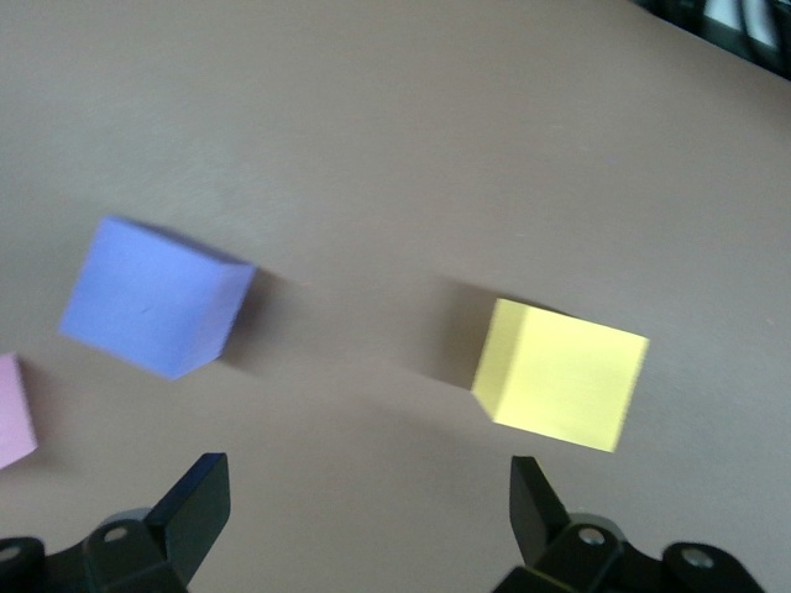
If we only count the gripper's forward direction, how far is the pink block at <17, 437> from the fingertips?
=> about 10.7 centimeters
How much lateral travel brings the tool tip in line with the yellow block at <556, 376>?
=> 8.7 centimeters to the right
gripper has to go right for the pink block at <17, 437>?
=> no
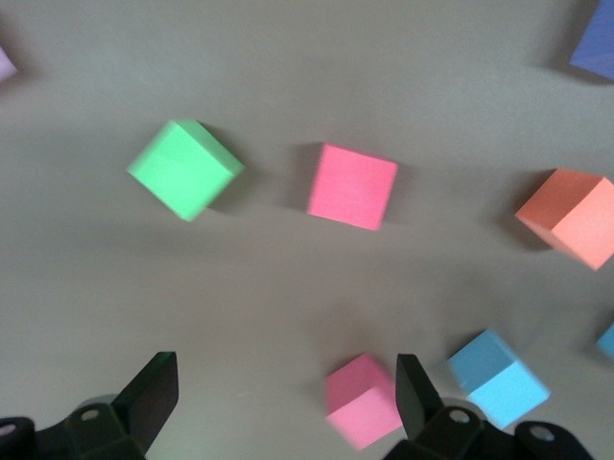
If we only count the gripper's forward direction, how far is the light blue block at <489, 371> from the fingertips?
=> about 20.2 centimeters
How much lateral travel brings the tool tip in line with the pink block at <361, 404>?
=> 6.3 centimeters to the right
gripper has to go right for the light blue block at <489, 371>?
=> yes
